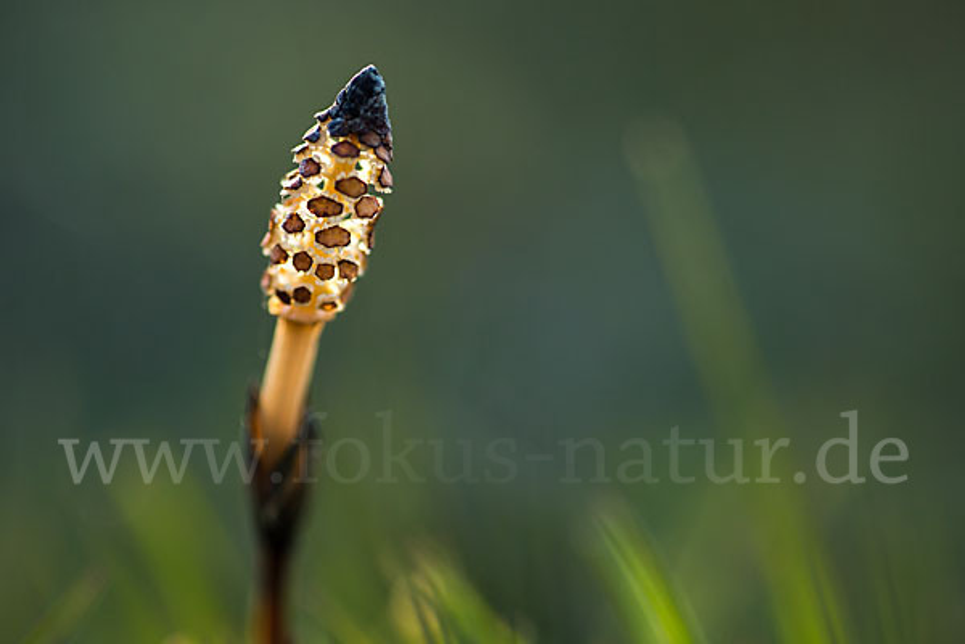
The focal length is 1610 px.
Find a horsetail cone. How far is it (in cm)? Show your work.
Pixel: (328, 205)
Opposite edges: (293, 321), (373, 66)
Span in the image = √((373 - 293)² + (321 - 66)²) = 267 px
True span ≈ 2.7 cm
Depth = focal length · true span / span in the image = 1610 · 2.7 / 267 = 16.3 cm
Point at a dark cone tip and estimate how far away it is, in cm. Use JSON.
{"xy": [361, 107], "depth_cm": 16.0}
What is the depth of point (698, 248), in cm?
20.7
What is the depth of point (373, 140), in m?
0.159
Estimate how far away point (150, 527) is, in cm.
20.8
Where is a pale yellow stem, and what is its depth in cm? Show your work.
Pixel: (287, 385)
Opposite edges: (269, 466), (299, 322)
Span in the image = √((299 - 269)² + (466 - 322)²) = 147 px
True span ≈ 1.6 cm
Depth = focal length · true span / span in the image = 1610 · 1.6 / 147 = 17.5 cm
